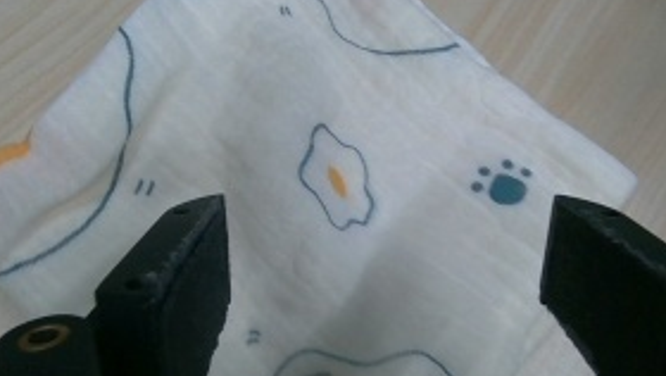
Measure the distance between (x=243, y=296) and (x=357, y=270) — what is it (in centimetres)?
3.2

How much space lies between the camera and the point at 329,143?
0.499ft

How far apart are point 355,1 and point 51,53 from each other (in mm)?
99

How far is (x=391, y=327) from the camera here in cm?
13.8

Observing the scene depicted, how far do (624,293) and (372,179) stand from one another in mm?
83

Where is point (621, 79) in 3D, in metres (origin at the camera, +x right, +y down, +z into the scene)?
(0.106, -0.040, 0.187)

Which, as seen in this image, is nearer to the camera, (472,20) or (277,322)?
(277,322)

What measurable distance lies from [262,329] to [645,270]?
9.7 centimetres

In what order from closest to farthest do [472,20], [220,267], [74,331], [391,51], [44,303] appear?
[74,331] → [220,267] → [44,303] → [391,51] → [472,20]

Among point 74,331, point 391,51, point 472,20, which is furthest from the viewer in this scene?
point 472,20

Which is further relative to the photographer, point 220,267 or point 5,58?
point 5,58

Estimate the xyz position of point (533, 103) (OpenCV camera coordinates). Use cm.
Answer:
(6.2, -2.6, 15.8)

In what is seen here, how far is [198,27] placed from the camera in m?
0.155

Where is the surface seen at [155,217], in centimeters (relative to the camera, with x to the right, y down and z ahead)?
(-5.0, 0.8, 14.7)

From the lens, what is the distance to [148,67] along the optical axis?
6.04 inches

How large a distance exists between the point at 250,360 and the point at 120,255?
47 millimetres

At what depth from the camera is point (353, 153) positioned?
0.500 feet

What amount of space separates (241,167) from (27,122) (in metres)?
0.069

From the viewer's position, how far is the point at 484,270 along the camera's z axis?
0.471 feet

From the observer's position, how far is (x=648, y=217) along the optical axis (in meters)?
0.168

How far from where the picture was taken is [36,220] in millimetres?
147

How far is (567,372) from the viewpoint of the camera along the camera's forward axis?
0.481ft
